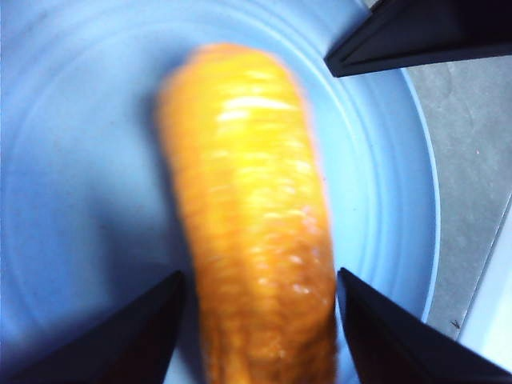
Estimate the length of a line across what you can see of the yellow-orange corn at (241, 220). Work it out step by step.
Real size ≈ 4.7 cm
Endpoints: (185, 231), (326, 204)
Apparent size = √((326 − 185)² + (231 − 204)²) = 144 px
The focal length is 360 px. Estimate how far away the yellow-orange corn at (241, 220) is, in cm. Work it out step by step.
Depth = focal length × real size ÷ apparent size = 360 × 4.7 ÷ 144 = 11.8 cm
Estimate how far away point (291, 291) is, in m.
0.107
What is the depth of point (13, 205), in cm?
12.0
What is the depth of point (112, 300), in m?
0.133
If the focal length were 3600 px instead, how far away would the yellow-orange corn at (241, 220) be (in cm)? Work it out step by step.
Depth = focal length × real size ÷ apparent size = 3600 × 4.7 ÷ 144 = 117.5 cm
